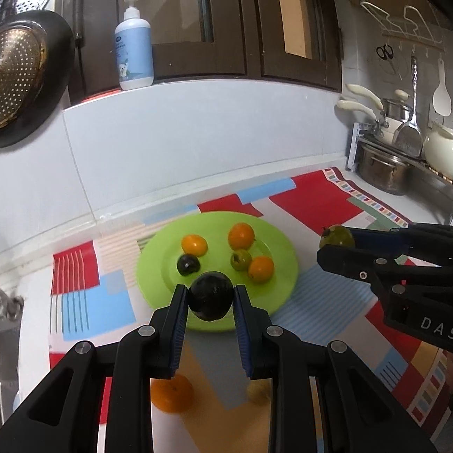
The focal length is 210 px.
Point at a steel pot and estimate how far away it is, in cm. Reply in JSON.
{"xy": [387, 172], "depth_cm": 42.2}
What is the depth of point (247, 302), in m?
0.10
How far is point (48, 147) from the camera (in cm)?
23.6
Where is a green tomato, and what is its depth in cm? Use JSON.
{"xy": [337, 235], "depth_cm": 12.9}
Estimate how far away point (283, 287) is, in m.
0.24
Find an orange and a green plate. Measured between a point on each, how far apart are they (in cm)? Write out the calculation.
Orange: pixel (240, 235), depth ≈ 29.2 cm
Green plate: pixel (159, 277), depth ≈ 27.1 cm
Offset in the image plane ≈ 12.2 cm
Depth offset = 29.2 - 27.1 = 2.1 cm
Total distance = √(offset in the image plane² + depth offset²) = √(12.2² + 2.1²) = 12.4 cm
